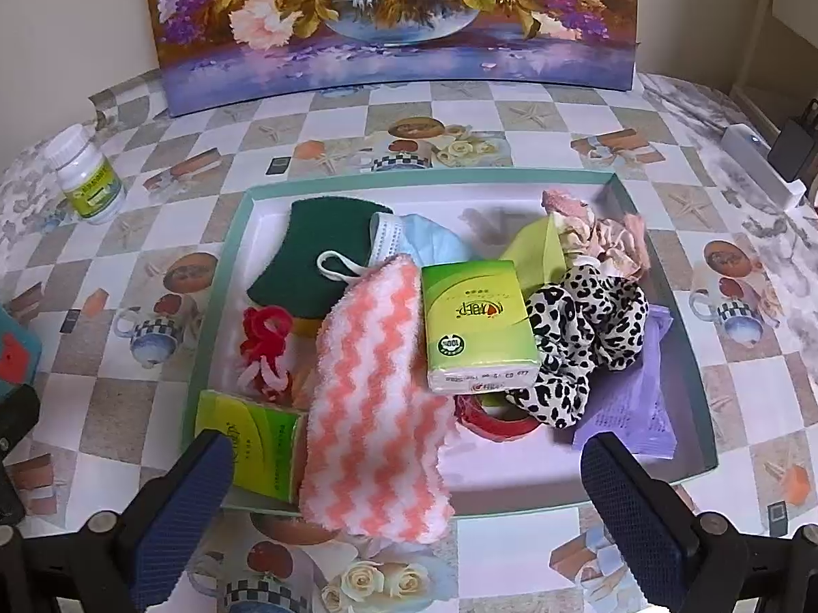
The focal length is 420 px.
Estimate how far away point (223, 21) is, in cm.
37.6
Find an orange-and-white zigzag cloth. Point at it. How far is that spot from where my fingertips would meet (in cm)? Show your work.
Where the fingertips would meet: pixel (407, 425), depth ≈ 12.9 cm
Orange-and-white zigzag cloth: pixel (375, 434), depth ≈ 17.3 cm
Ahead = object depth − fingertip depth = 17.3 − 12.9 = 4.4 cm
Right of the fingertips ≈ -1.3 cm
Down from the fingertips ≈ 1.6 cm
Distance = √(ahead² + right² + down²) = √(4.4² + (-1.3)² + 1.6²) = 4.9 cm
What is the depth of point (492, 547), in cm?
19.1
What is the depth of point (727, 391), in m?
0.22
